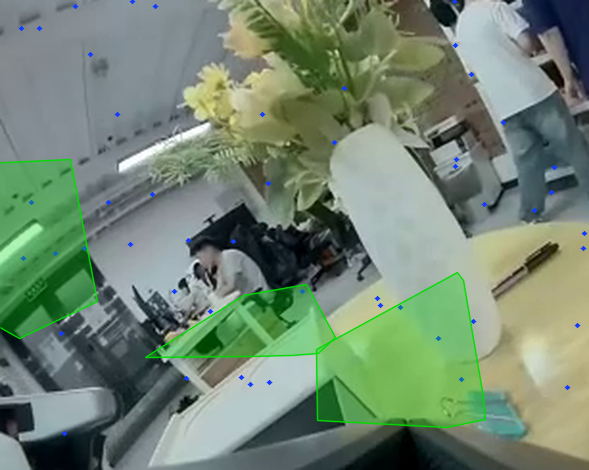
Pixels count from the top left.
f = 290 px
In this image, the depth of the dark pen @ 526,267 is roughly 23 cm.
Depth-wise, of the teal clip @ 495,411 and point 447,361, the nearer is the teal clip @ 495,411.
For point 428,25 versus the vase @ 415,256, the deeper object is point 428,25.
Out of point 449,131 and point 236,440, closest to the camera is point 236,440.
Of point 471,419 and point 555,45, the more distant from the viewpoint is point 555,45.
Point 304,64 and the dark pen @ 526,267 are 28 cm apart.
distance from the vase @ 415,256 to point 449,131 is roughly 277 cm
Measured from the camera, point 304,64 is 17 cm away.
